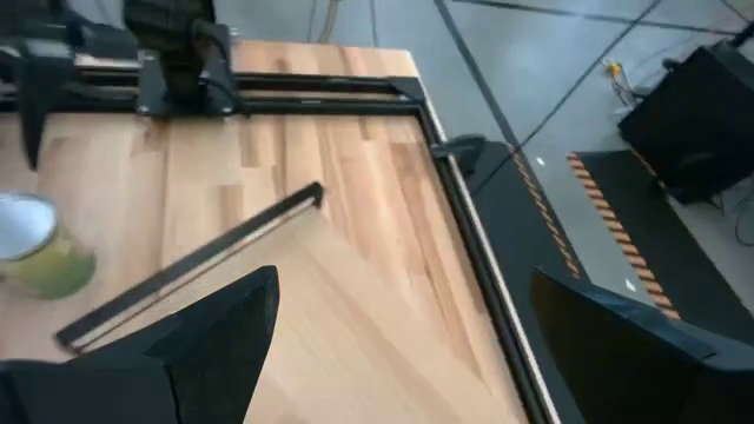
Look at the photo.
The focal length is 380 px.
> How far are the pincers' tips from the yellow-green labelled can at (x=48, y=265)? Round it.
The yellow-green labelled can at (x=48, y=265) is 0.39 m away.
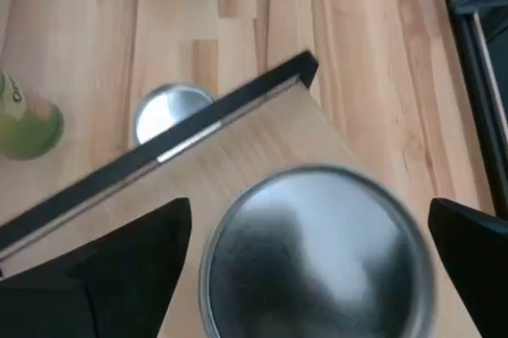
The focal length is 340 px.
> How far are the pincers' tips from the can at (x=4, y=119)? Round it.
The can at (x=4, y=119) is 0.29 m away.
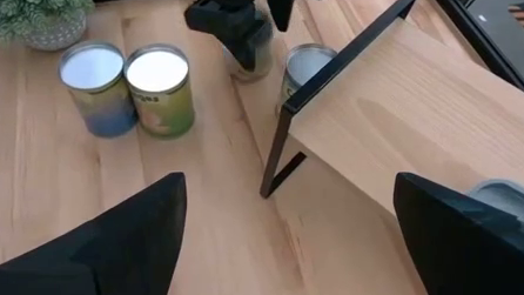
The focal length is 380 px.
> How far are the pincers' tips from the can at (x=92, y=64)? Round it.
The can at (x=92, y=64) is 0.35 m away.
